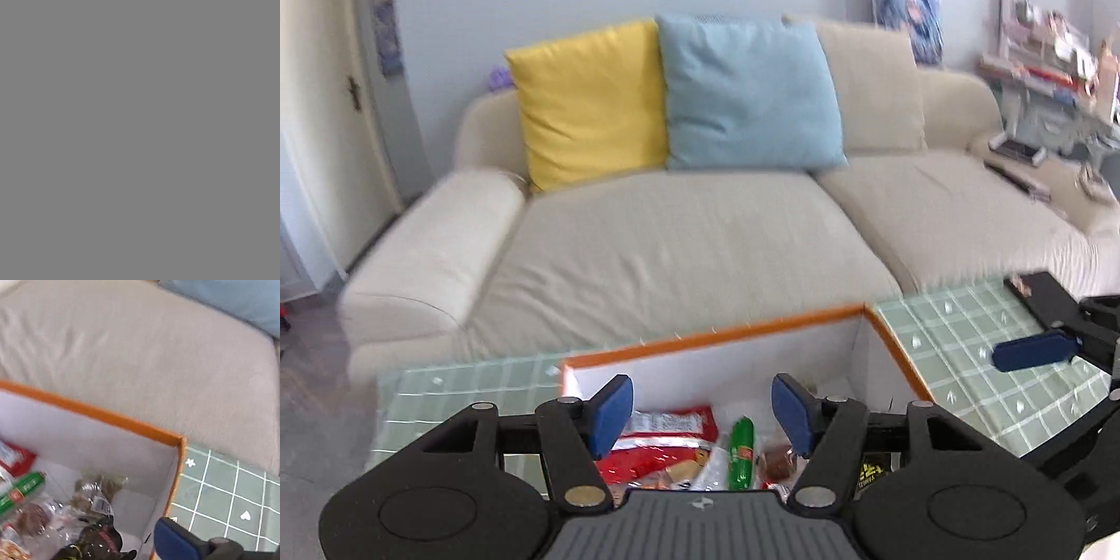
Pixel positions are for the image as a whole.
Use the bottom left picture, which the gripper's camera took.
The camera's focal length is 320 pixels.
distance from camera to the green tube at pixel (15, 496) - 32 cm
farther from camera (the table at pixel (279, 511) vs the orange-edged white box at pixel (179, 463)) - the table
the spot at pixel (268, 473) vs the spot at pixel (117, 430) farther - the spot at pixel (268, 473)
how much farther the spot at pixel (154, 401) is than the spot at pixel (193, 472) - 9 cm
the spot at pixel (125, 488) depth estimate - 40 cm
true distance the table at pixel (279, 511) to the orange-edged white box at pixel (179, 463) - 22 cm
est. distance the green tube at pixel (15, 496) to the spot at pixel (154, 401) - 29 cm
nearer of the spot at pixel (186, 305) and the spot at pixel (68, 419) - the spot at pixel (68, 419)
